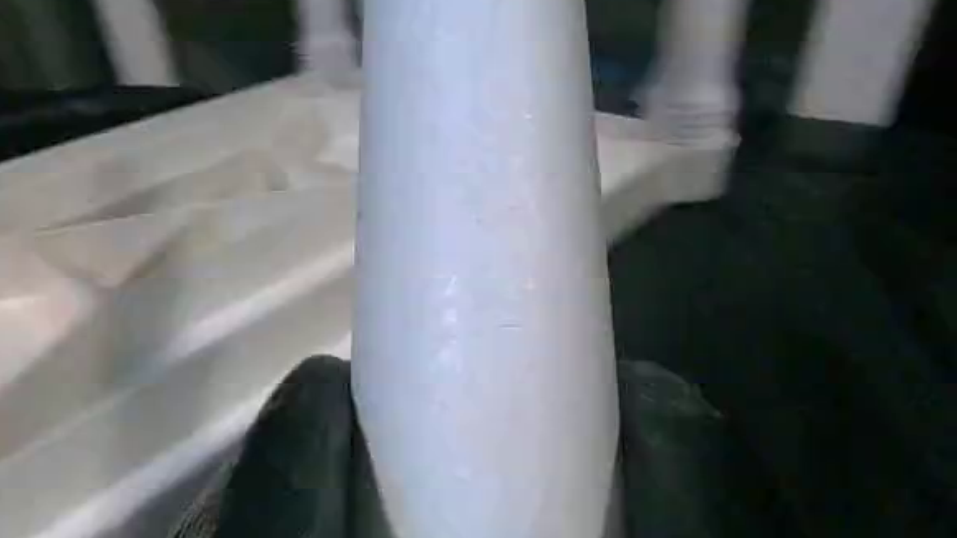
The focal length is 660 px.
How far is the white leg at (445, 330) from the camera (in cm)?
9.5
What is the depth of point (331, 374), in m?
0.097
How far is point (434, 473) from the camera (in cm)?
8.4
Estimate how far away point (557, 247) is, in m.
0.090
